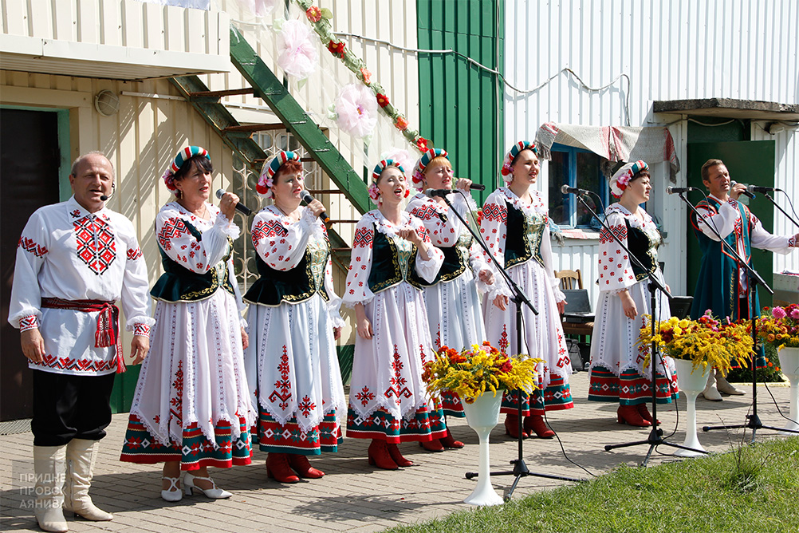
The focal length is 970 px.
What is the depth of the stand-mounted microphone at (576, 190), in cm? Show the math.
Opposite edges: (560, 188), (589, 190)
Real size across the line of sight ≈ 18.5 cm
Size in pixels = sqrt((589 - 560)^2 + (190 - 188)^2) = 29 px
Depth = focal length * real size / size in pixels = 970 * 18.5 / 29 = 618.8 cm
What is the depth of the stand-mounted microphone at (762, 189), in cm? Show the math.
Opposite edges: (747, 187), (782, 191)
Real size across the line of sight ≈ 27.5 cm
Size in pixels = sqrt((782 - 747)^2 + (191 - 187)^2) = 35 px
Depth = focal length * real size / size in pixels = 970 * 27.5 / 35 = 762.1 cm
